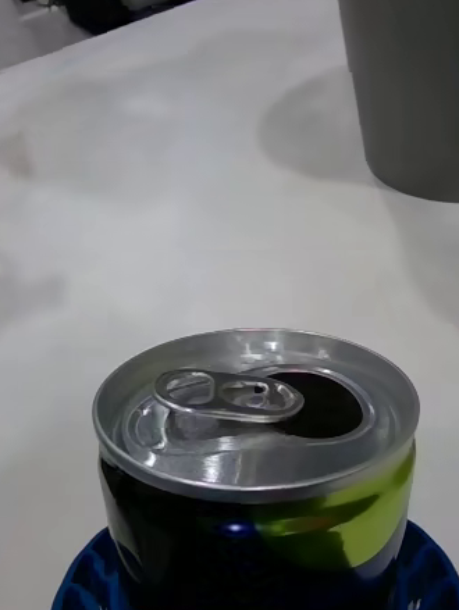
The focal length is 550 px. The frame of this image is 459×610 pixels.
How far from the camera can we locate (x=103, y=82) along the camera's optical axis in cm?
67.3

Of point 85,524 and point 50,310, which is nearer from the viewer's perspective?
point 85,524

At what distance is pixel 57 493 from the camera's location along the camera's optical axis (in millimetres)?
265

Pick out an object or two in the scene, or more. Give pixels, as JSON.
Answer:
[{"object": "can", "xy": [259, 478]}]

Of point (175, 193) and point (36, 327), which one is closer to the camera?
point (36, 327)

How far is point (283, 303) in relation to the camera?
327mm

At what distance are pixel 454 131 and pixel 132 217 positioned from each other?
9.42 inches

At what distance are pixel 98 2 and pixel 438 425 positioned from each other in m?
2.312

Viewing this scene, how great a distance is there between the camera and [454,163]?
33.9 cm

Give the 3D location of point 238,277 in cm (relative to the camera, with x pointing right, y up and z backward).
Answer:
(0.6, 1.7, -35.4)

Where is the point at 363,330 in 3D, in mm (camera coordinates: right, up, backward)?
(73, -14, -296)

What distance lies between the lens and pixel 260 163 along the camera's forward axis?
0.451 meters

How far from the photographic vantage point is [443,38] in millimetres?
289

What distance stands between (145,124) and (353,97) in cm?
20.5

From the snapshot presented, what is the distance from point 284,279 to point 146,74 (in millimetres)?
429

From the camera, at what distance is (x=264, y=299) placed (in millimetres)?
332

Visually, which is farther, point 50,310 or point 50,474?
point 50,310

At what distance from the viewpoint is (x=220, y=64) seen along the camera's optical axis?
62.9 centimetres
